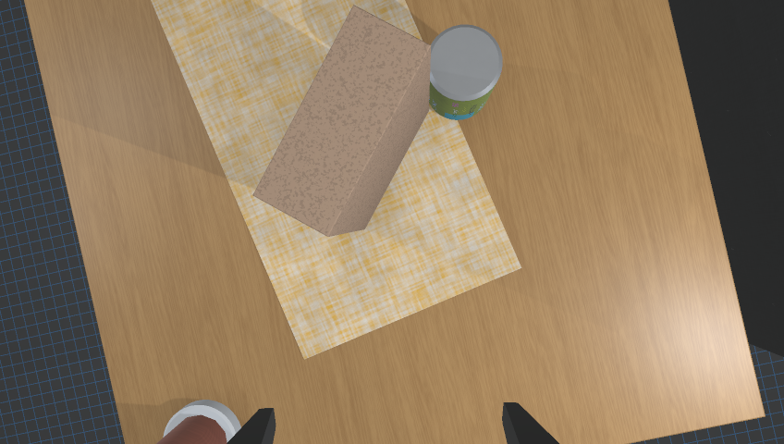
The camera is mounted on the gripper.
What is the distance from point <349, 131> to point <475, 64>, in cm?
19cm
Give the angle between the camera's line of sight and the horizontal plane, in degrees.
86°
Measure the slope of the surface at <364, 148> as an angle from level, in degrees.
0°
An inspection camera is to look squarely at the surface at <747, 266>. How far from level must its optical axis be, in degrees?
0°
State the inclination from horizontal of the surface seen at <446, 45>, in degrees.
0°
